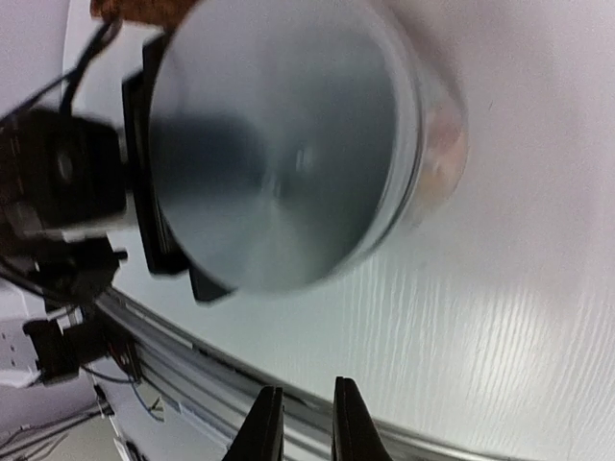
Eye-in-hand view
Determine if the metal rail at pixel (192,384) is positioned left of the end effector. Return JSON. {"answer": true}
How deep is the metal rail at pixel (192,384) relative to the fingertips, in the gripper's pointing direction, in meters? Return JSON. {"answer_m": 0.140}
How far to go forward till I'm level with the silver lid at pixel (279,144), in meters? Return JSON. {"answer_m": 0.015}
